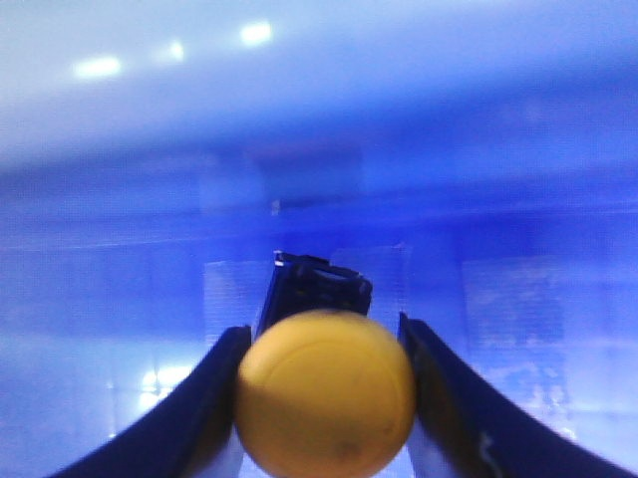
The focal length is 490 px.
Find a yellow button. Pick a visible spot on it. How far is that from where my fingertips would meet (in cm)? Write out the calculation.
Where the fingertips would meet: pixel (328, 362), depth ~ 11.7 cm
Yellow button: pixel (326, 391), depth ~ 9.3 cm
Ahead = object depth - fingertip depth = 9.3 - 11.7 = -2.4 cm
Right of the fingertips ~ -0.1 cm
Down from the fingertips ~ -0.1 cm
Total distance = sqrt(ahead**2 + right**2 + down**2) = sqrt((-2.4)**2 + (-0.1)**2 + (-0.1)**2) = 2.4 cm
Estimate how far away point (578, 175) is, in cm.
16.2
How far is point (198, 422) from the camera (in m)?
0.077
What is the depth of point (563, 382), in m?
0.165
